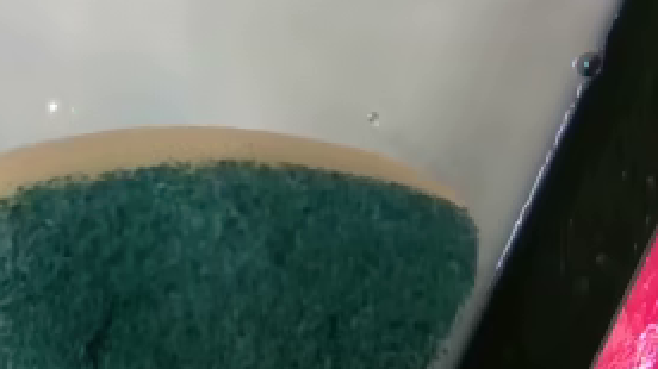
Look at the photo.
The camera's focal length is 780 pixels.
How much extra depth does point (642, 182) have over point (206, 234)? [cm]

9.5

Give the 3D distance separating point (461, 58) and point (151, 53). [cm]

7.7

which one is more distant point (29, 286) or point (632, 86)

point (632, 86)

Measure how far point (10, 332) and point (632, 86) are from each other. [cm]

16.2

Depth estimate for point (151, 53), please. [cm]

18.0

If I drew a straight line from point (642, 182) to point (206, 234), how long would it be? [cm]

12.6

